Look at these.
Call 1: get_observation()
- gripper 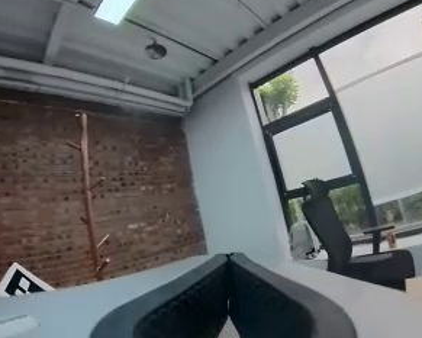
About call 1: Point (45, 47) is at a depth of five feet.
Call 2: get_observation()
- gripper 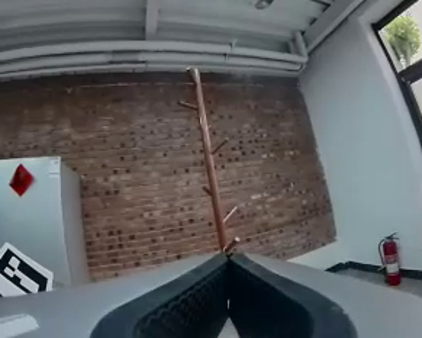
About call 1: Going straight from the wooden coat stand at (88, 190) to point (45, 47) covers six feet.
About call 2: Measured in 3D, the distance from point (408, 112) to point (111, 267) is ten feet.
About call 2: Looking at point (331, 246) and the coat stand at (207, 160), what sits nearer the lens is the coat stand at (207, 160).
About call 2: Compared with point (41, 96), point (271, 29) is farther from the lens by one foot.
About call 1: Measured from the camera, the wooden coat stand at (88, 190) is three feet away.
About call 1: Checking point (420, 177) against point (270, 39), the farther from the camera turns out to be point (270, 39).
